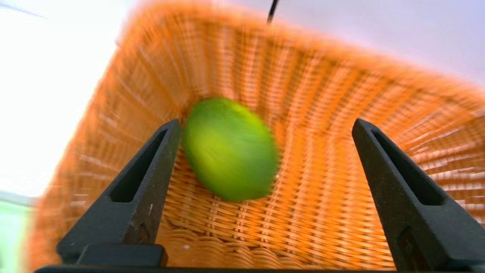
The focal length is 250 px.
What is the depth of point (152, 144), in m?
0.100
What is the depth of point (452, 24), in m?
0.344
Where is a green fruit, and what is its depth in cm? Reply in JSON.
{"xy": [228, 140], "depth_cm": 17.1}
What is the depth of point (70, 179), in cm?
13.2
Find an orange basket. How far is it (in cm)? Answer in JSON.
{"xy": [199, 52], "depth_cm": 19.6}
